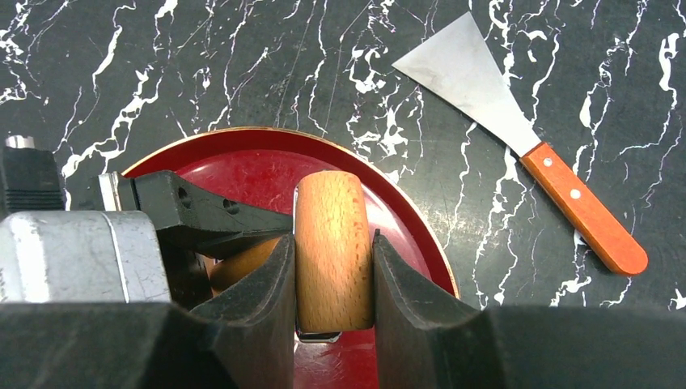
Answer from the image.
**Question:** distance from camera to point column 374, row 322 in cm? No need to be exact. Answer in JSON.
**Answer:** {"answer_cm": 12}

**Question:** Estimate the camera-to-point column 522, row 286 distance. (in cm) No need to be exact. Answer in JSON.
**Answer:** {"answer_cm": 27}

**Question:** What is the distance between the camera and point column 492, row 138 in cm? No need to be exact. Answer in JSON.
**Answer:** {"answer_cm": 28}

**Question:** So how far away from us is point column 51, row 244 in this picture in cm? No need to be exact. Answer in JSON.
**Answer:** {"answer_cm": 6}

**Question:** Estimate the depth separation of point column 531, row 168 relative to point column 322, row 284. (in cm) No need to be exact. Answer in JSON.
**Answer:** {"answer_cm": 15}

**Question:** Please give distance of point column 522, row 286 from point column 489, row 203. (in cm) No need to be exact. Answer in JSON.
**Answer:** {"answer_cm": 7}

